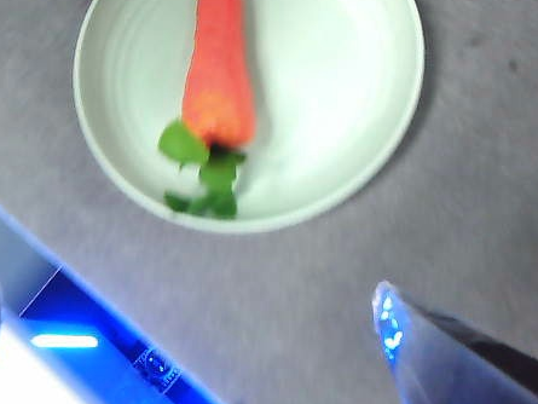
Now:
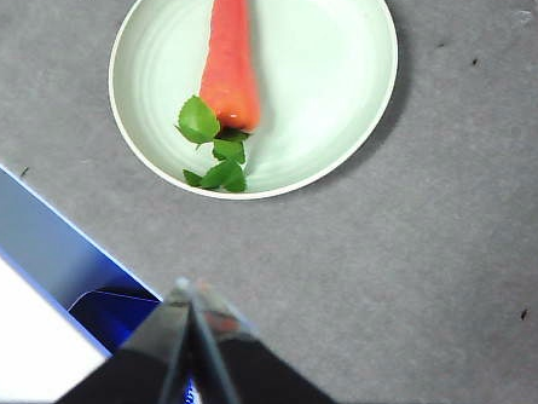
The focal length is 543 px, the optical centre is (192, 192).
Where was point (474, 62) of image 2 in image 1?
[512, 66]
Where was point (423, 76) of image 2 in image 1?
[450, 81]
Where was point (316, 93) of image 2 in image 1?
[321, 98]
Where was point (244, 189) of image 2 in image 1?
[235, 213]
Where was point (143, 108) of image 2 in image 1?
[117, 110]
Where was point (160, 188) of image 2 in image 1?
[137, 207]
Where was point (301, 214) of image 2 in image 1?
[301, 243]
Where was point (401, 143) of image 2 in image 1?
[421, 161]
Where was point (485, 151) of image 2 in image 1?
[518, 176]
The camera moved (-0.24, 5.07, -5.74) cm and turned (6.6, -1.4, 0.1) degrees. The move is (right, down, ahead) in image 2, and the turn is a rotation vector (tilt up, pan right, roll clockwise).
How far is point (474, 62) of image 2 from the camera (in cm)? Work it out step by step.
In image 1: (512, 66)
Lens distortion: small
Without the rotation = (512, 66) rotated by (-6.6, 1.4, -0.1) degrees = (523, 129)
Parallax in y = 129 − 62 = 67 px
Pixels from centre = 129 − 192 = -63 px
Depth = (focal length × move down − pixels from centre × move ahead) / parallax = (543 × 5.07 − (-63) × (-5.74)) / 67 = (2753.01 − 361.62) / 67 = 2391.39 / 67 = 35.7 cm
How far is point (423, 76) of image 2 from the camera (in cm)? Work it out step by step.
In image 1: (450, 81)
Lens distortion: small
Without the rotation = (450, 81) rotated by (-6.6, 1.4, -0.1) degrees = (462, 144)
Parallax in y = 144 − 76 = 68 px
Pixels from centre = 144 − 192 = -48 px
Depth = (focal length × move down − pixels from centre × move ahead) / parallax = (543 × 5.07 − (-48) × (-5.74)) / 68 = (2753.01 − 275.52) / 68 = 2477.49 / 68 = 36.4 cm
